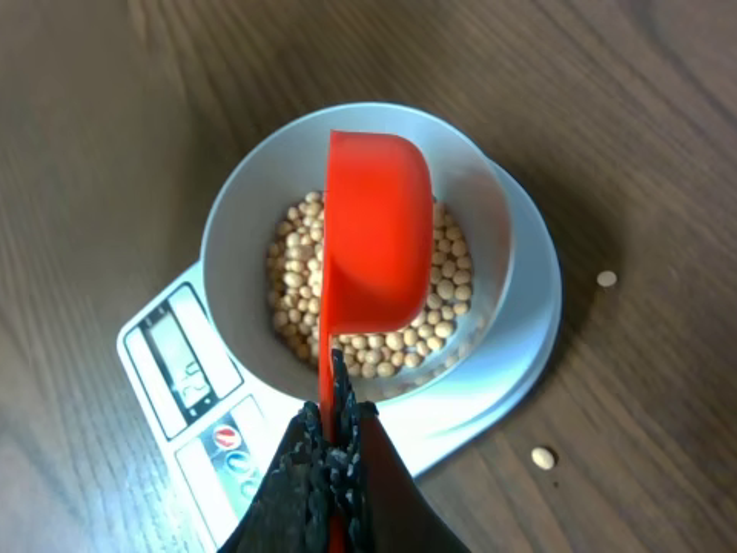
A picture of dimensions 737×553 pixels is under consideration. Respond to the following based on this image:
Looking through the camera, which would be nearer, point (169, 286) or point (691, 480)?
point (691, 480)

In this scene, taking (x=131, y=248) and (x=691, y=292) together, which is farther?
(x=131, y=248)

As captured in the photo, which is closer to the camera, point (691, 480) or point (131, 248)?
point (691, 480)

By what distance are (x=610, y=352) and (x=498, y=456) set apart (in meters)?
0.070

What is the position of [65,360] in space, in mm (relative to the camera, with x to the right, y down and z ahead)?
(-191, 53, 295)

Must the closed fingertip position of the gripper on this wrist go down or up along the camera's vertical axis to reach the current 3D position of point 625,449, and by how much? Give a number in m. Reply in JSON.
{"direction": "down", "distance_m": 0.040}

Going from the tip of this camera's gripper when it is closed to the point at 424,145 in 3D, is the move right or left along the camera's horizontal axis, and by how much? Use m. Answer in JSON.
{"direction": "right", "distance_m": 0.031}

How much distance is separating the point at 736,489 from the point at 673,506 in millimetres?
24

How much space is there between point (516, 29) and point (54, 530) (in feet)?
1.278

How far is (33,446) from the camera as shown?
28.3 cm

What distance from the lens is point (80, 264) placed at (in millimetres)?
312

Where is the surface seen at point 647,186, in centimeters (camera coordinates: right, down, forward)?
(13.4, -4.4, 25.4)

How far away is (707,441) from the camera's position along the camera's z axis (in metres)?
0.221

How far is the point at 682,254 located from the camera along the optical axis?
0.243m

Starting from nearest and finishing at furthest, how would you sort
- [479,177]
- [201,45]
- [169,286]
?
[479,177], [169,286], [201,45]

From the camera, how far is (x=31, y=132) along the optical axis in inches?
13.96

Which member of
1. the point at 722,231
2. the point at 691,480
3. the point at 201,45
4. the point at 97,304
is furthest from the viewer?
the point at 201,45

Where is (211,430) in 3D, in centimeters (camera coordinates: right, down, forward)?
(-8.0, 7.8, 24.5)

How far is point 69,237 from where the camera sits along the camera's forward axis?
320mm

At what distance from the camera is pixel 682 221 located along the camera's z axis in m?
0.247

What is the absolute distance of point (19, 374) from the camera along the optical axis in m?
0.299

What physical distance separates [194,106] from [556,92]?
0.225 metres

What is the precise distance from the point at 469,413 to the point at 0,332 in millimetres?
306

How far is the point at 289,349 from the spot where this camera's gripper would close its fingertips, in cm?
12.2

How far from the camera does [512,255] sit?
0.555ft

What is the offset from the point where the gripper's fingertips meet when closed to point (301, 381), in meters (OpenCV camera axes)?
(-0.017, 0.007, 0.098)

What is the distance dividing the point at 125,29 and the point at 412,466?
36.9cm
